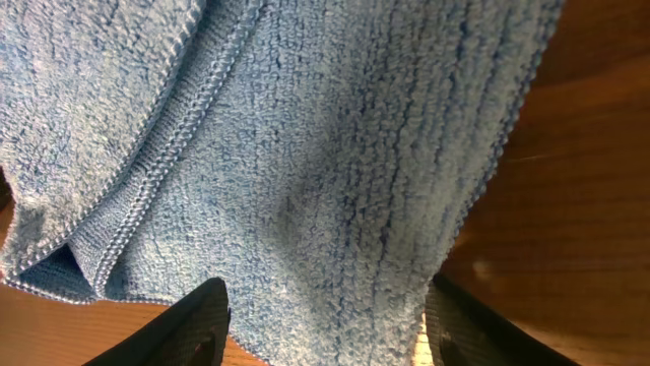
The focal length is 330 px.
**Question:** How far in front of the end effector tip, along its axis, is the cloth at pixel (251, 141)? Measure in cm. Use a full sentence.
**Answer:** Only counting the approach direction, the cloth at pixel (251, 141) is forward of the fingertip plane by 2.8 cm.

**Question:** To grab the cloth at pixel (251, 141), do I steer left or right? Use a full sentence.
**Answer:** Horizontally, the cloth at pixel (251, 141) is offset from the gripper to the left.

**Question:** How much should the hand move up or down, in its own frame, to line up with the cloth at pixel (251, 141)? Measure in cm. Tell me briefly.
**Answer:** The gripper should go 3.9 cm up.

